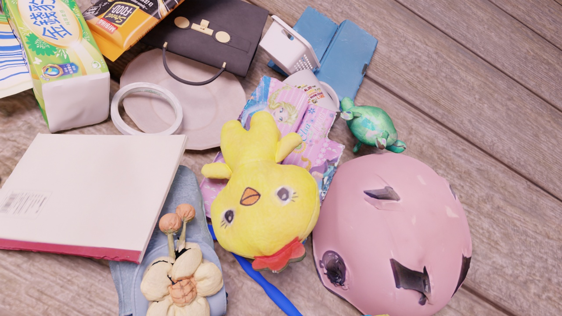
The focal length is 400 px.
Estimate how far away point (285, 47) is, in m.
0.65
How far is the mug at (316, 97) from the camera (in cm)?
67.9
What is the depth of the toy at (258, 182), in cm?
48.5
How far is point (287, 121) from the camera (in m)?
0.55
